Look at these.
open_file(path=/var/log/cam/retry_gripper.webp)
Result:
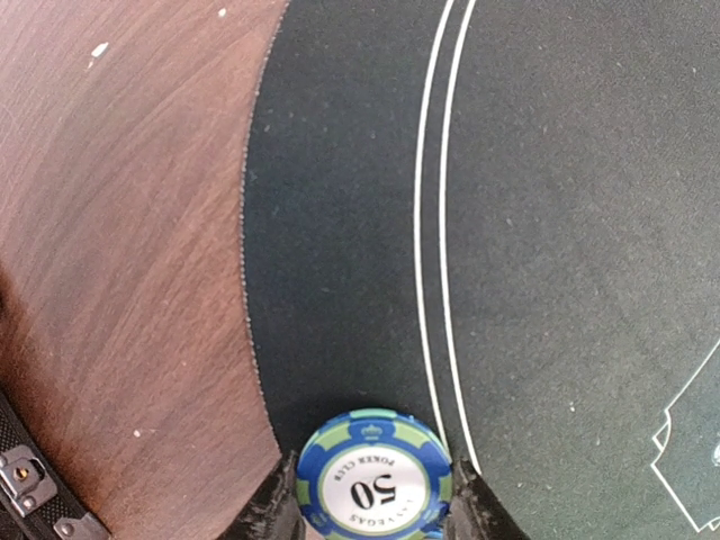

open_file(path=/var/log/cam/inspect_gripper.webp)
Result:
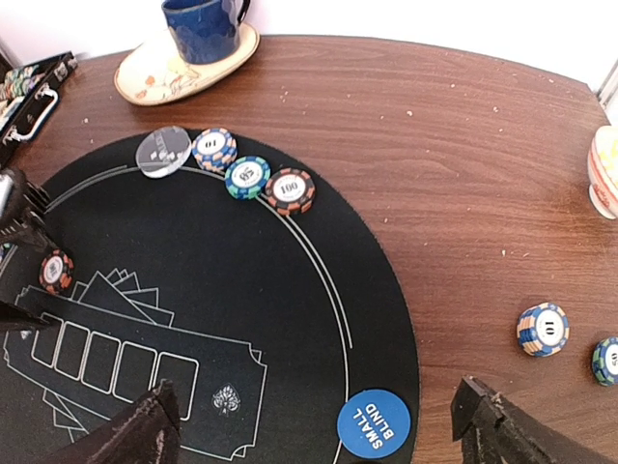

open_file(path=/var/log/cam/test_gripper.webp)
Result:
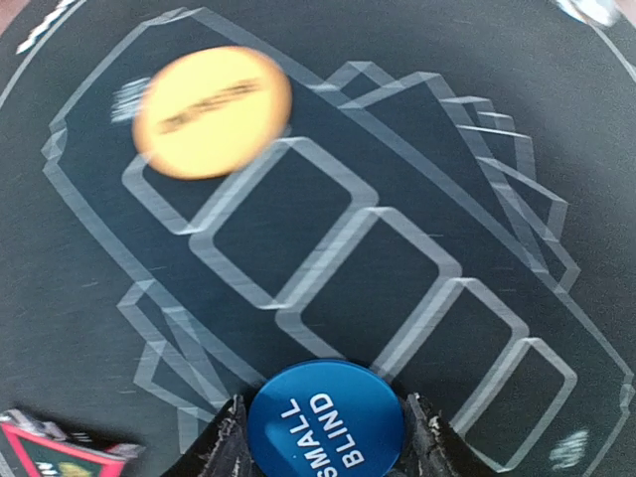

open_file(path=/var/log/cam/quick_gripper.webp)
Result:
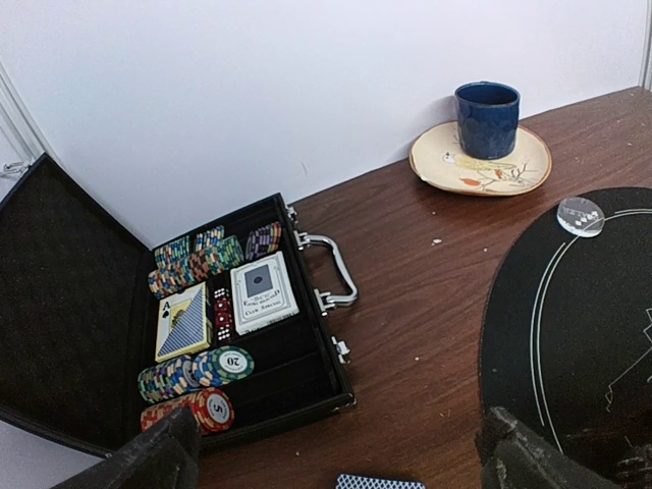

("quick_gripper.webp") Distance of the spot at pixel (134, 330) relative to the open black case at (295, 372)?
~7.6 inches
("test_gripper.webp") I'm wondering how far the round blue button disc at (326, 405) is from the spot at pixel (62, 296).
~3.9 inches
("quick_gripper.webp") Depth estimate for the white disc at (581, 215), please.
~12.9 inches
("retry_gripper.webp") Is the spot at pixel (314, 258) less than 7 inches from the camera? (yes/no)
yes
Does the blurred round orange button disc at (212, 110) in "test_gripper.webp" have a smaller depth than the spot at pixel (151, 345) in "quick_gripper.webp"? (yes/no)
yes
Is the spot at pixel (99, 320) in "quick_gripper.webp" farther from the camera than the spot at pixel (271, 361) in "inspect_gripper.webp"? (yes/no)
yes
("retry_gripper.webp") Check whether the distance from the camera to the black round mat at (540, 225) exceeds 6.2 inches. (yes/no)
no
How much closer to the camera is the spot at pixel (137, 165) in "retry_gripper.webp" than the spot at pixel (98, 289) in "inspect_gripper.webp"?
5.5 inches
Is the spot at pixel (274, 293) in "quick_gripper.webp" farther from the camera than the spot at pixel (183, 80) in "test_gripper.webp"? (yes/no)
yes
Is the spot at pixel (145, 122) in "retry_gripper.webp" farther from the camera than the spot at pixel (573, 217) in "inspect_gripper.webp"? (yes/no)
no
